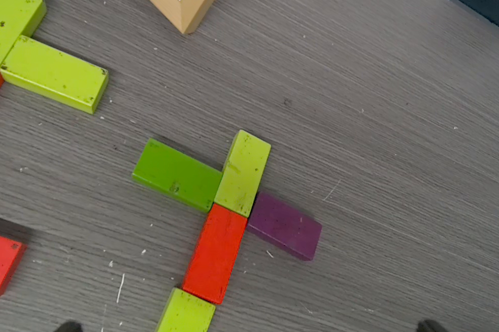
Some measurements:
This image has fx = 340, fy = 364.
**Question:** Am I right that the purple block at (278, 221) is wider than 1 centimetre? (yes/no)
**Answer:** yes

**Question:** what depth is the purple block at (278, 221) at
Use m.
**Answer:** The purple block at (278, 221) sits about 0.262 metres away.

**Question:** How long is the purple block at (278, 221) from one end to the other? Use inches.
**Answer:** It measures roughly 2.3 inches.

